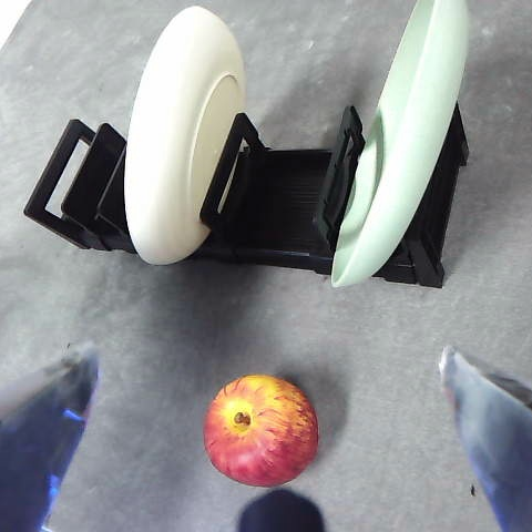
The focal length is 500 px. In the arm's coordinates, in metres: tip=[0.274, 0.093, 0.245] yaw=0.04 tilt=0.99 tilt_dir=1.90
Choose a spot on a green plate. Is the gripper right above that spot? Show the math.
Green plate: pixel (403, 133)
Spot straight below the gripper: (420, 488)
Error right in the picture ≈ 0.040 m, ignoring height (the point only appears left of the landing spot because of the viewpoint)
Error up in the picture ≈ 0.124 m
Picture right, in the arm's axes = (cos(yaw), sin(yaw)) = (cos(0.04), sin(0.04)) = (0.999, 0.040)
Picture up, in the arm's axes = (-sin(yaw), cos(yaw)) = (-0.040, 0.999)
Move = error right · picture right + error up · picture up = 0.040 · (0.999, 0.040) + 0.124 · (-0.040, 0.999) = (0.035, 0.125) m
Goal = tip + move = (0.274, 0.093) + (0.035, 0.125) = (0.309, 0.218) m
Length of the move = √(0.035² + 0.125²) = 0.130 m
Lined up (within 0.02 m)? 0.130 ≥ 0.02, so no
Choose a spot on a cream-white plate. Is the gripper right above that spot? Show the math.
Cream-white plate: pixel (182, 133)
Spot straight below the gripper: (420, 488)
Error right in the picture ≈ -0.095 m
Error up in the picture ≈ 0.194 m
Picture right, in the arm's axes = (cos(yaw), sin(yaw)) = (cos(0.04), sin(0.04)) = (0.999, 0.040)
Picture up, in the arm's axes = (-sin(yaw), cos(yaw)) = (-0.040, 0.999)
Move = error right · picture right + error up · picture up = -0.095 · (0.999, 0.040) + 0.194 · (-0.040, 0.999) = (-0.103, 0.190) m
Goal = tip + move = (0.274, 0.093) + (-0.103, 0.190) = (0.171, 0.283) m
Length of the move = √((-0.103)² + 0.190²) = 0.216 m
Lined up (within 0.02 m)? 0.216 ≥ 0.02, so no
